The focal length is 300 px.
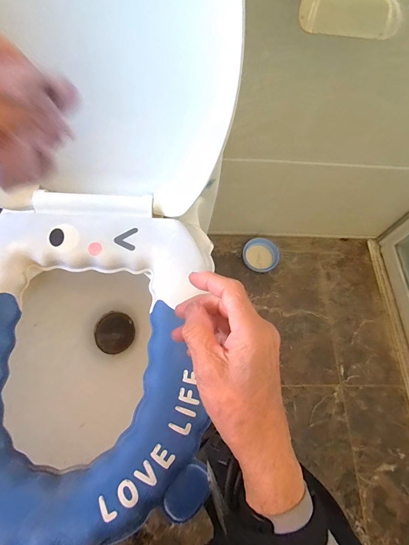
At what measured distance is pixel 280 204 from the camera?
0.809 metres

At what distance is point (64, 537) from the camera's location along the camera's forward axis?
305 mm

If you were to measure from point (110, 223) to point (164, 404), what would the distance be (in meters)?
0.259

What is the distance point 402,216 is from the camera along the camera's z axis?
2.726 ft

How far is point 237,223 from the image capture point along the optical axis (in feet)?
2.904

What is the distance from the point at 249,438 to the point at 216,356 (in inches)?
2.30

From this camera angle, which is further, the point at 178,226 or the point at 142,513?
the point at 178,226

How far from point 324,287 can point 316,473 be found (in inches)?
18.71

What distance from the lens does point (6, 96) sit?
21.9 centimetres

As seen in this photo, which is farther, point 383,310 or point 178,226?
point 383,310

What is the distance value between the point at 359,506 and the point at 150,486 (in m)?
0.638

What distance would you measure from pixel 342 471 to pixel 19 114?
2.974 feet

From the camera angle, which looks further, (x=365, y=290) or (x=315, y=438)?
(x=365, y=290)

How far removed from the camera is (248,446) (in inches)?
8.11

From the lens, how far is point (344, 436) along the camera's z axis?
0.745 meters

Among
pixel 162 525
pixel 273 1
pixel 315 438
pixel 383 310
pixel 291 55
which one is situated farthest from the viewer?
pixel 383 310

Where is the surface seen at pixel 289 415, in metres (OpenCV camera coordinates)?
(0.213, 0.362, 0.758)

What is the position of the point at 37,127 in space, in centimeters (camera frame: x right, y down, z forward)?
(-13.6, -11.9, 24.1)

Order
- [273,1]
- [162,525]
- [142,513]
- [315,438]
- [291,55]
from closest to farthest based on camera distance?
[142,513], [273,1], [291,55], [162,525], [315,438]

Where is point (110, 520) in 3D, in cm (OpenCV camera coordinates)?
(-9.9, 25.9, 31.1)

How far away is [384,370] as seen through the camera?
0.804 meters

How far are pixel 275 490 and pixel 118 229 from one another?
35.7cm

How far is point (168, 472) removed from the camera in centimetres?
33.7
